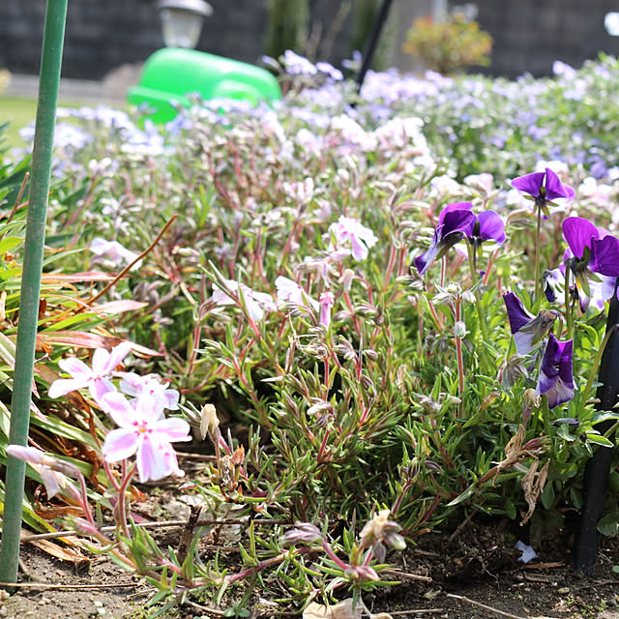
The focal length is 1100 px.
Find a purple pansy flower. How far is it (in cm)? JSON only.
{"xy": [460, 229], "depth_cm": 44.6}
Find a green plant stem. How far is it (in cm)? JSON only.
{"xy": [479, 306], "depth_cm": 47.0}
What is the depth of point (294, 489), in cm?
47.4
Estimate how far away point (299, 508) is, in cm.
47.2
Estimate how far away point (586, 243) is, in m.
0.435
